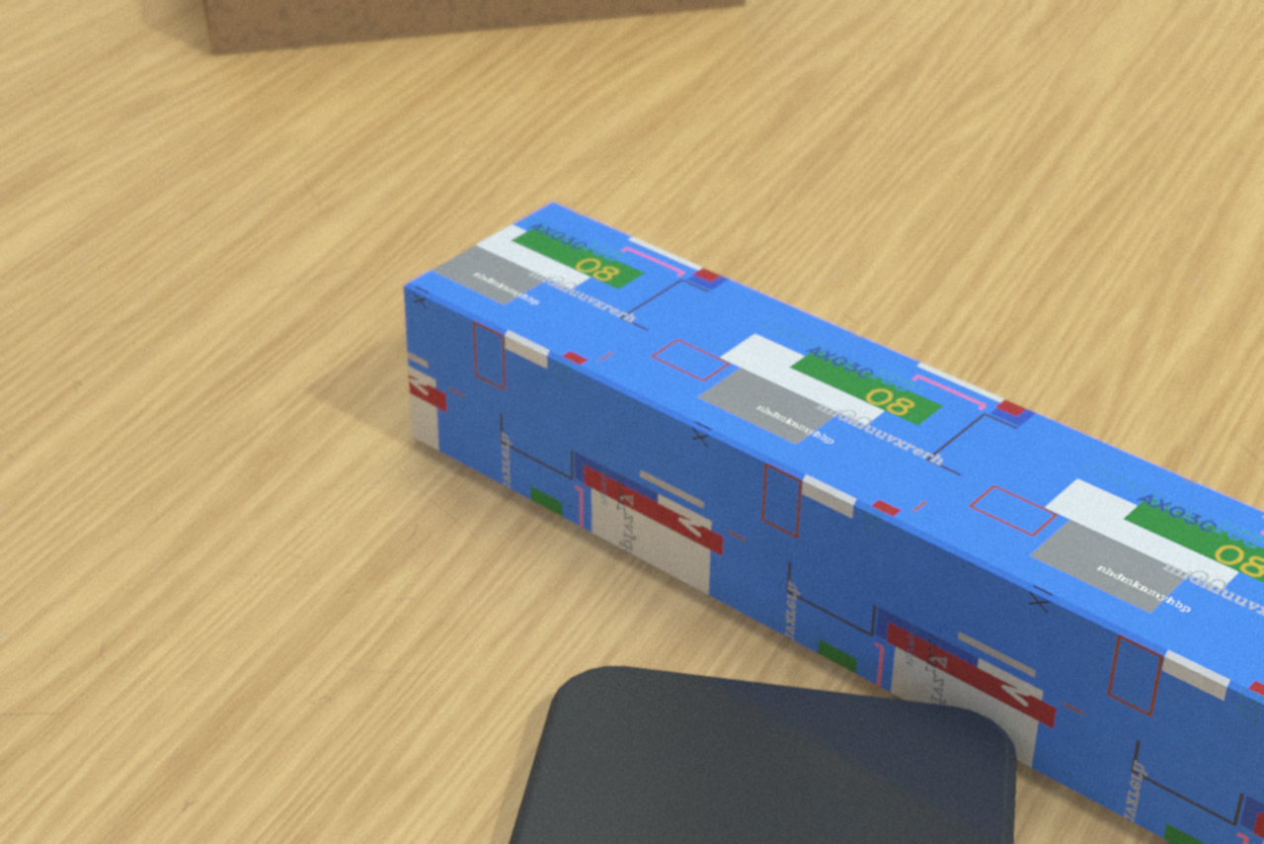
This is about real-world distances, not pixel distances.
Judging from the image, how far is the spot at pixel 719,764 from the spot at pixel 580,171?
About 21.1cm.
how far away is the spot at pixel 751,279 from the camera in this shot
It's about 48.4cm away.
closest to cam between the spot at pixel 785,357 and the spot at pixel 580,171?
It looks like the spot at pixel 785,357 is nearer.
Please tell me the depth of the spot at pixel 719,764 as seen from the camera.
Roughly 34.7cm.
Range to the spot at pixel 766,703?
Its depth is about 35.9cm.
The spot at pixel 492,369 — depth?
Looks like 40.6cm.
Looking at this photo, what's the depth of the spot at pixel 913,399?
I'd estimate 38.2cm.
